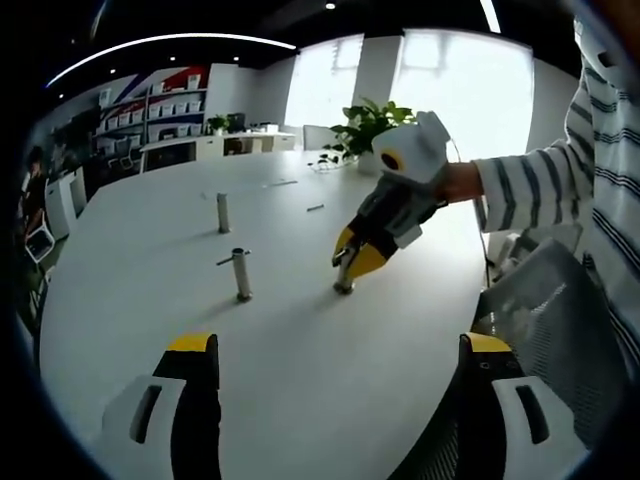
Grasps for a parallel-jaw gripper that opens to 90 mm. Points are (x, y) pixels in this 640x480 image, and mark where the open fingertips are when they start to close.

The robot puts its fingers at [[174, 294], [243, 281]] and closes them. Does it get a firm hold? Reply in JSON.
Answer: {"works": false, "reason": "finger_hits_object"}

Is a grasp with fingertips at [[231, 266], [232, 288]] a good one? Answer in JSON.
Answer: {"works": true}

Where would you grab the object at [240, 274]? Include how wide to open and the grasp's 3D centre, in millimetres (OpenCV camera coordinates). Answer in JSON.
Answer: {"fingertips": [[218, 280], [257, 271]], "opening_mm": 44, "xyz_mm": [-102, 33, 206]}

